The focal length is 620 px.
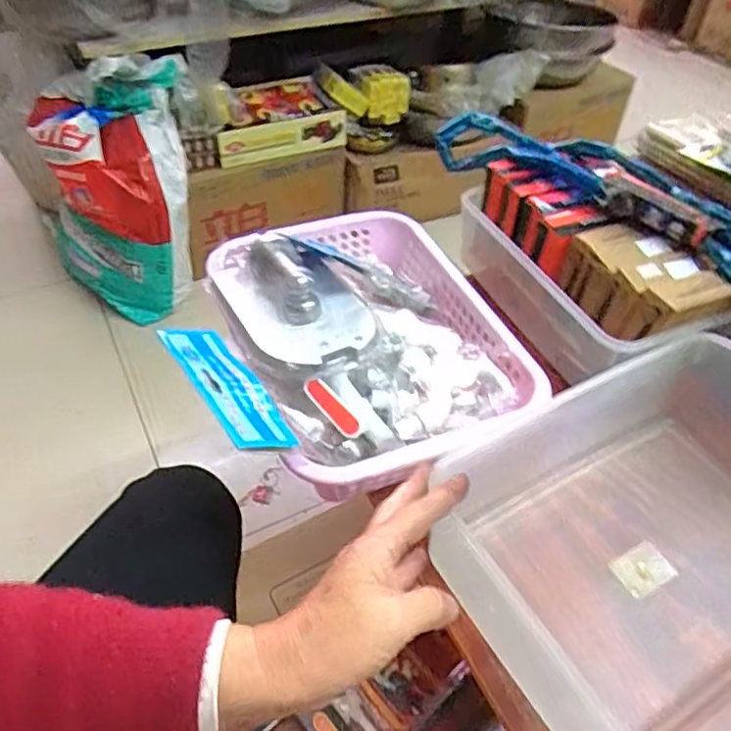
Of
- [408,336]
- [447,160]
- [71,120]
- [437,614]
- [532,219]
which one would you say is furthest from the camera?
[71,120]

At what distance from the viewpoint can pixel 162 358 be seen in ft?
4.370

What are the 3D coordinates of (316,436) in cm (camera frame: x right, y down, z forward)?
(-3.7, 5.3, 46.7)

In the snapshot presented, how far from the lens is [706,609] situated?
454 millimetres

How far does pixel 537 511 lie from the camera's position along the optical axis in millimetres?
499

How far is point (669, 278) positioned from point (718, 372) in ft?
0.299

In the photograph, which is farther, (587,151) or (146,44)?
(146,44)

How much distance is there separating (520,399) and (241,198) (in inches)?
42.00

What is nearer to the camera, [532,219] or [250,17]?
[532,219]

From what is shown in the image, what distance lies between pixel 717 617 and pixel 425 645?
262mm

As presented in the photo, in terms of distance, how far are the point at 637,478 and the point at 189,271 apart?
1110 millimetres

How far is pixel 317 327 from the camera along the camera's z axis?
500 mm

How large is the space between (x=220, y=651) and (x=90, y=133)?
3.626 ft

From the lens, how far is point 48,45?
4.032 feet

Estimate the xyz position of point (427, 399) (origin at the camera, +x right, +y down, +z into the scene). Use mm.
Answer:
(50, 27, 496)

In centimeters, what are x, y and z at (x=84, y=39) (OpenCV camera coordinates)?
(-52.0, -60.4, 115.2)

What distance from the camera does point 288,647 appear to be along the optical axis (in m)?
0.304

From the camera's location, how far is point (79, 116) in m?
1.144

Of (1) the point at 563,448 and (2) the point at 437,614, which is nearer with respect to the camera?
(2) the point at 437,614

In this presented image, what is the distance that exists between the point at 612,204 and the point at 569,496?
0.287 metres

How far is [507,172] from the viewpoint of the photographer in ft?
2.210

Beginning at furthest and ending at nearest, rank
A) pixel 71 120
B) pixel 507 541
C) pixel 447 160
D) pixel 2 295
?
1. pixel 2 295
2. pixel 71 120
3. pixel 447 160
4. pixel 507 541

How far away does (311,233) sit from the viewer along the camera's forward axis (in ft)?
2.113
